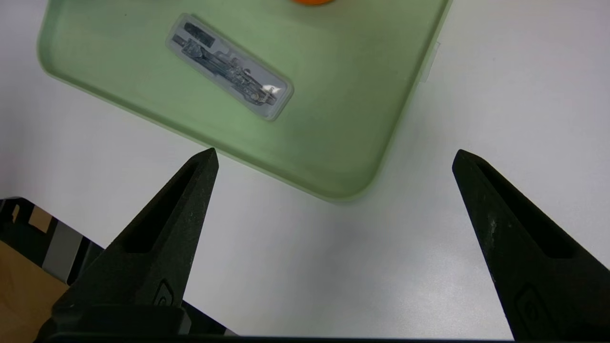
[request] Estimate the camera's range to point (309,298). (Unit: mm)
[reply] about 252 millimetres
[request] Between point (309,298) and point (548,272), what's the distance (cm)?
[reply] about 21.1 centimetres
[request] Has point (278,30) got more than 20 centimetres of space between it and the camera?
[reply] yes
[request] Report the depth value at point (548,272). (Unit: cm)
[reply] about 6.5 centimetres
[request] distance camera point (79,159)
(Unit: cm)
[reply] about 32.3 centimetres
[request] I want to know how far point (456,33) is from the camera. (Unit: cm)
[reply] about 22.4 centimetres
